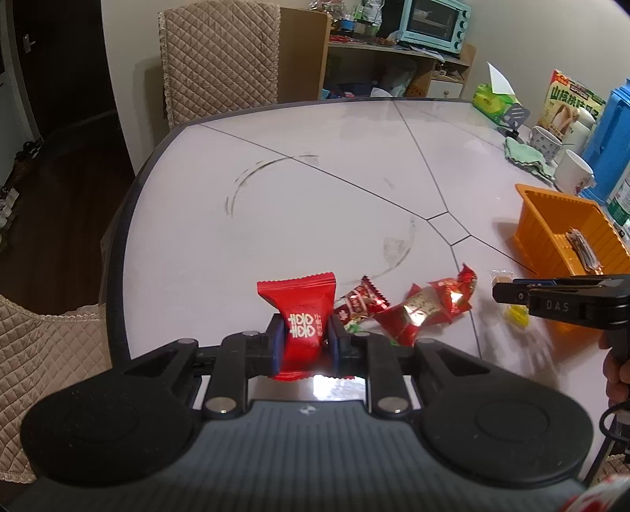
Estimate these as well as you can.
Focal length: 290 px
Operator: What depth does the camera see the spot at (382, 431) at? (in centimeters) Answer in a sentence.
Robot: The spot at (382, 431) has a depth from the camera of 5.1 centimeters.
Operator: Could you estimate how far the spot at (452, 333) is from the camera? (in centimeters) Answer in a sentence.
Robot: Along the camera's viewing axis, the spot at (452, 333) is 24.1 centimeters out.
Operator: From where this photo was taken, how far away is the spot at (545, 295)? (in centimeters) Answer in a sentence.
Robot: Relative to the camera, the spot at (545, 295) sits at a depth of 14.7 centimeters.
